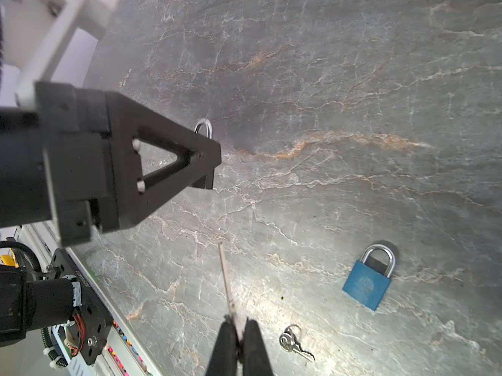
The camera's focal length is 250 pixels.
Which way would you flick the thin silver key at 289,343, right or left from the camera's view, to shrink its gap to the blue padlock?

right

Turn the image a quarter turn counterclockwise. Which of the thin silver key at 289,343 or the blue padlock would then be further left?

the blue padlock

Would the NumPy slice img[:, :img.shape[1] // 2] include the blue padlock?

no

